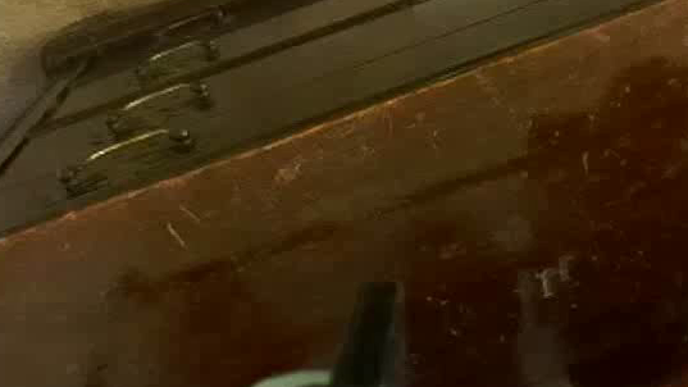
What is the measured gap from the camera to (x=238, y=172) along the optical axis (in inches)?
17.63

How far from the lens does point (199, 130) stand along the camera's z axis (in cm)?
56.3

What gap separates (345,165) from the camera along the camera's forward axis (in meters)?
0.451

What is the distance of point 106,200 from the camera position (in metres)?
0.449

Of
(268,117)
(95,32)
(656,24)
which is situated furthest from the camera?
(95,32)

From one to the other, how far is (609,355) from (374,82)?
19.7 centimetres

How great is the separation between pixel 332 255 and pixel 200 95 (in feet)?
0.809

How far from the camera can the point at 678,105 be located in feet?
1.492

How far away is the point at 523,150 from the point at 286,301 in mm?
139

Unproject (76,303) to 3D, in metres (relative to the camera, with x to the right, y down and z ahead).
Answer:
(-0.123, 0.051, 0.464)

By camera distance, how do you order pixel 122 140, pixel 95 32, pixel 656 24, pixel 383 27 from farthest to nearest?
pixel 95 32
pixel 383 27
pixel 122 140
pixel 656 24

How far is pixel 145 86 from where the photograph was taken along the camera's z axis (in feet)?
2.608

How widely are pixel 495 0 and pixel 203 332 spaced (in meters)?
0.304

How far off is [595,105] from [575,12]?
7.1 centimetres

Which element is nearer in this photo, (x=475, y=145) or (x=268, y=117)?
(x=475, y=145)

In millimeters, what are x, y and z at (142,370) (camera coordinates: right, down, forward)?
(-96, 87, 479)

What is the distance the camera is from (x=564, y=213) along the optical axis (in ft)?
1.540

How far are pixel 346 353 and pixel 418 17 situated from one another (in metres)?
0.568

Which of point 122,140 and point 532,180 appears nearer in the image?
point 532,180

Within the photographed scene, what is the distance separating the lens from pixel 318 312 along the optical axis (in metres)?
0.476

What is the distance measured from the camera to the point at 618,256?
481 millimetres

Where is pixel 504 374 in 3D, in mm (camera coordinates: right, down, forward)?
(86, 98, 499)

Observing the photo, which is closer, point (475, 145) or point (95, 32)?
point (475, 145)
